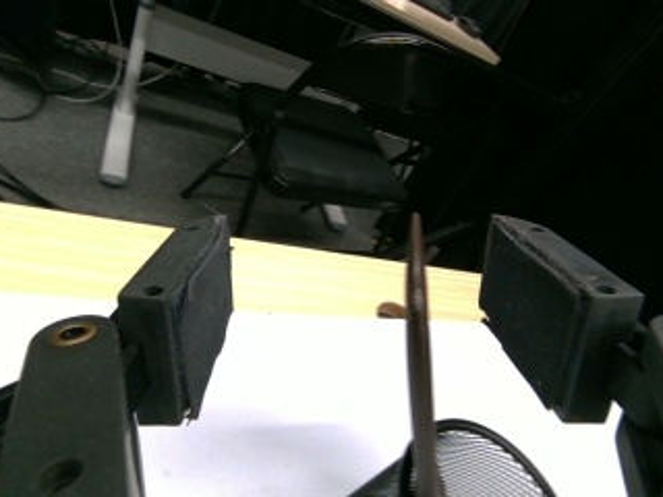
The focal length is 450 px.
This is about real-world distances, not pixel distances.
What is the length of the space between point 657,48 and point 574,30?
0.184 metres

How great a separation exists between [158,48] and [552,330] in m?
1.578

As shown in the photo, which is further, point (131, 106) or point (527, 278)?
point (131, 106)

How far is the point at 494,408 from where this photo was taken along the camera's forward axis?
1.242ft

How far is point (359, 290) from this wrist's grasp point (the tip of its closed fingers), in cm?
33.3

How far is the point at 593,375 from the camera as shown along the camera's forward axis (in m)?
0.078

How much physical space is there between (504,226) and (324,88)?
813 mm

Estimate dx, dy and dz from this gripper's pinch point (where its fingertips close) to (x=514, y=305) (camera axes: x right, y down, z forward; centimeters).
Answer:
(3.0, 1.0, -1.6)

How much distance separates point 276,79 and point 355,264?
4.101ft

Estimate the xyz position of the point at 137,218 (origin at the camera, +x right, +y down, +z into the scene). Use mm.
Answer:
(-541, -84, 1251)

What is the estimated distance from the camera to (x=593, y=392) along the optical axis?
0.079 m

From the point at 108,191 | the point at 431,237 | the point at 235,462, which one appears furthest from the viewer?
the point at 431,237

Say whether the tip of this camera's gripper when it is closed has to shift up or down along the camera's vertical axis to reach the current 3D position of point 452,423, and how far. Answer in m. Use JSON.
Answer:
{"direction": "down", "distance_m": 0.081}

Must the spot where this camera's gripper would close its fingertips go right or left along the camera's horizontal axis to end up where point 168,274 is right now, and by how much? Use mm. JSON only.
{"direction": "left", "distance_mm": 38}

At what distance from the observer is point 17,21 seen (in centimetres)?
122.9

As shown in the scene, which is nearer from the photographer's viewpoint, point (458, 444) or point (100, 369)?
point (100, 369)

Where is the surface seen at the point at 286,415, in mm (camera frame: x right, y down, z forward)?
(-29, 107, 288)

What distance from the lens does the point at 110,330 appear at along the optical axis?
0.069 metres

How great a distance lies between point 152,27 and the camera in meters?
1.348

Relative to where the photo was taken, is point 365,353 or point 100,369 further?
point 365,353

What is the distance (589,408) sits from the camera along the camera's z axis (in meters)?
0.081

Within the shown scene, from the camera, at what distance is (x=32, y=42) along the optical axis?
1.252 metres

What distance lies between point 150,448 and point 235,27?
1615mm

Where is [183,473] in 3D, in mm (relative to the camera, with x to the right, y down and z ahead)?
(-78, 119, 235)

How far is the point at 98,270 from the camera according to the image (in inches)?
12.54

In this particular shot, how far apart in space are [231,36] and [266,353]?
1.368m

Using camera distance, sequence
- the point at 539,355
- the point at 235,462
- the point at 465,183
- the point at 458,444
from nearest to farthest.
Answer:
the point at 539,355 < the point at 458,444 < the point at 235,462 < the point at 465,183
